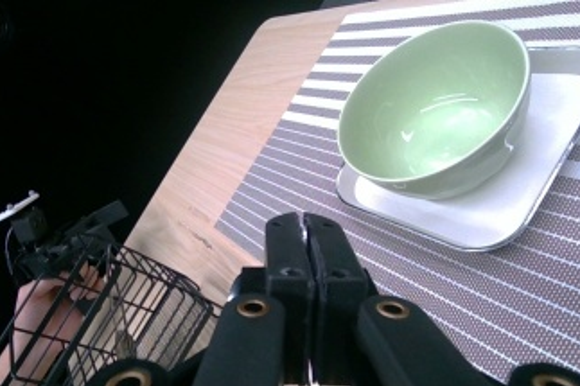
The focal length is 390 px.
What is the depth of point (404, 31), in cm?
38.9
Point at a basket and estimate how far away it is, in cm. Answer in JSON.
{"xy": [144, 318], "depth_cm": 47.7}
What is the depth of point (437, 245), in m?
0.271
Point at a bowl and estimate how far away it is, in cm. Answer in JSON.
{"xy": [433, 112], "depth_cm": 30.1}
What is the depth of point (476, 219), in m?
0.258
